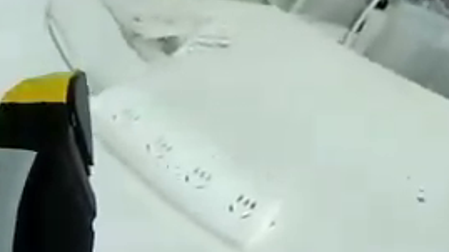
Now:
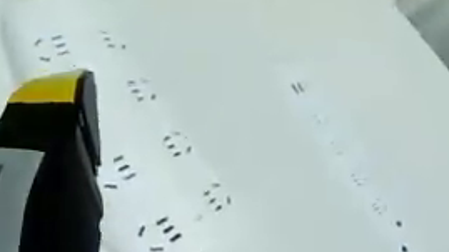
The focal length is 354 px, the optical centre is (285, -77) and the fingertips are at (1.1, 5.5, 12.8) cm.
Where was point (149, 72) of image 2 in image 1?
[176, 130]
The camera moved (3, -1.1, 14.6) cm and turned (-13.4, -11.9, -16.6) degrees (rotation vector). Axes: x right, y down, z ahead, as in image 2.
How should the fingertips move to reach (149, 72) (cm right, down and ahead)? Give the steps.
Match in image 1: (176, 130)
Lens distortion: too large to triangulate
Estimated depth: about 23.3 cm
Right of the camera: about -10.1 cm
Down from the camera: about 11.1 cm
Offset = (right, down, depth) - fingertips = (-10.1, 11.1, 23.3) - (1.1, 5.5, 12.8) = (-11.2, 5.6, 10.5) cm
Between the fingers? no
